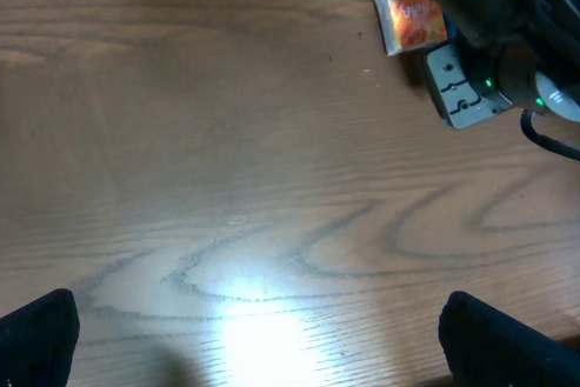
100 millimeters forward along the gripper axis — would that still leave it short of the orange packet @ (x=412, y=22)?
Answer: yes
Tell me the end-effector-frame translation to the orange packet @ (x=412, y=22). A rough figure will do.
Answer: In the end effector's frame, the offset from the fingertips to the orange packet @ (x=412, y=22) is 14 centimeters right, 5 centimeters up and 30 centimeters forward.
